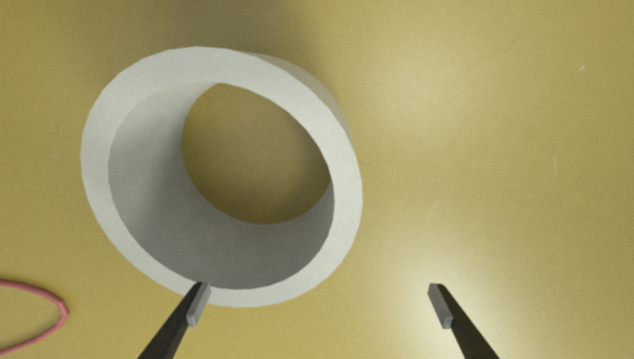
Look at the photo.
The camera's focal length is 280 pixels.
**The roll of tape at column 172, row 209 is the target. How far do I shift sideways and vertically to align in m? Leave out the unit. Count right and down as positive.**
[-0.065, -0.014]

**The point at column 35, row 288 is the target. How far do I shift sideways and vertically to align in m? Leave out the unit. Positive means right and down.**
[-0.178, 0.058]

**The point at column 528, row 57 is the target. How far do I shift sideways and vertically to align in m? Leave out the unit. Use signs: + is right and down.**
[0.085, -0.076]

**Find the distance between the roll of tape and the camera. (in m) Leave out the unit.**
0.125

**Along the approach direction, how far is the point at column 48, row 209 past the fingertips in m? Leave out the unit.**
0.058

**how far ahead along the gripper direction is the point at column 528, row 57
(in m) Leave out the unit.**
0.050

